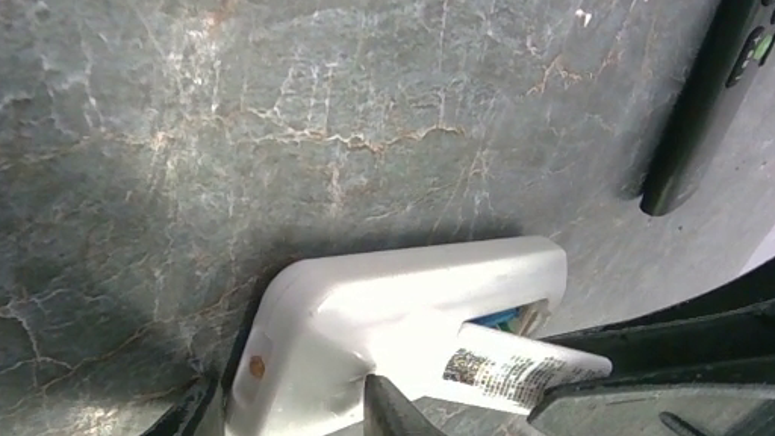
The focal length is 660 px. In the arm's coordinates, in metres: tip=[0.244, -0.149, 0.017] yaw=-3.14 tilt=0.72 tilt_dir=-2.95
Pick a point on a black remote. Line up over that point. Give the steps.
Black remote: pixel (669, 177)
Spot straight below the gripper: (291, 386)
Offset right in the image ≈ 0.205 m
Offset up in the image ≈ -0.030 m (measured parallel to the ground, though from here the point appears above the landing spot)
Image right, in the arm's axes = (cos(yaw), sin(yaw)) = (cos(-3.14), sin(-3.14)) = (-1.000, -0.002)
Image up, in the arm's axes = (-sin(yaw), cos(yaw)) = (0.002, -1.000)
Move = offset right · image right + offset up · image up = 0.205 · (-1.000, -0.002) + (-0.030) · (0.002, -1.000) = (-0.205, 0.030) m
Target = tip + move = (0.244, -0.149) + (-0.205, 0.030) = (0.039, -0.119) m
Length of the move = √((-0.205)² + 0.030²) = 0.207 m
Lined up before moving (within 0.02 m)? 0.207 ≥ 0.02, so no
